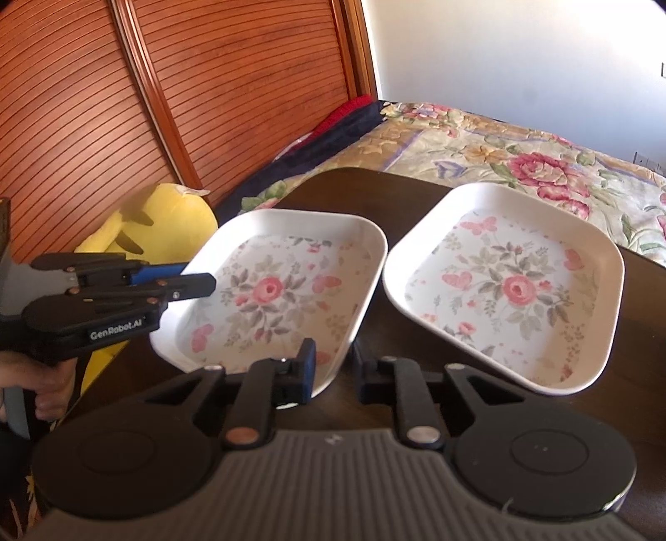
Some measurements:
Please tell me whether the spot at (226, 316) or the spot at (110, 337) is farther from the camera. spot at (226, 316)
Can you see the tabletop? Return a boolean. True
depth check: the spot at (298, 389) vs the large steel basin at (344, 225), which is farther Not in the image
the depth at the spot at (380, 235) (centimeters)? 19
